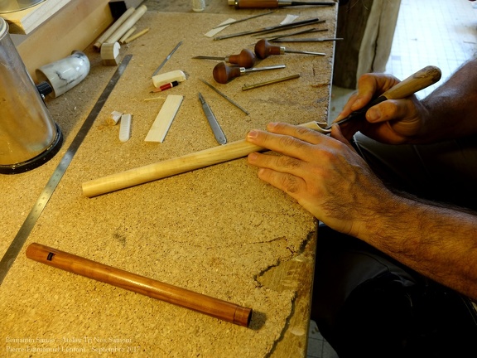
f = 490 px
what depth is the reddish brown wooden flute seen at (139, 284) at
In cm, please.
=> 57.1
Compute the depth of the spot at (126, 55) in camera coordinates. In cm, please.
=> 95.6
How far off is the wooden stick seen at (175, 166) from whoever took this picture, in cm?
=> 68.5
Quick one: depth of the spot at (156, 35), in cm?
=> 100.9
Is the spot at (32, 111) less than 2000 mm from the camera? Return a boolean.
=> True
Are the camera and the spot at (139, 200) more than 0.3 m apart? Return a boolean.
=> True
